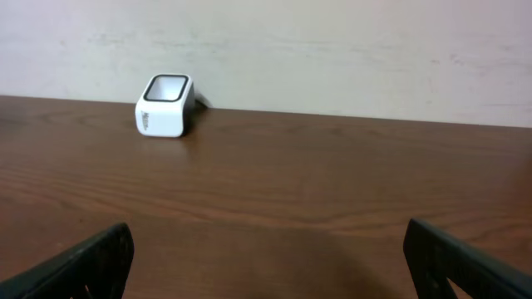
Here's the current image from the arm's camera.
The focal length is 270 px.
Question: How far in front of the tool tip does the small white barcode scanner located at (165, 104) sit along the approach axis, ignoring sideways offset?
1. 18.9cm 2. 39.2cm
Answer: 2. 39.2cm

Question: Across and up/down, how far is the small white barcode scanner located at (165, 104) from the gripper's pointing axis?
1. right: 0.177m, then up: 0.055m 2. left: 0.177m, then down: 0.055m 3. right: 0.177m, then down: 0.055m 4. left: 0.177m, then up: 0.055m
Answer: 2. left: 0.177m, then down: 0.055m

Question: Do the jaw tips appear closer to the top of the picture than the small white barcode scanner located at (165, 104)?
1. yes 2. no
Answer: 2. no

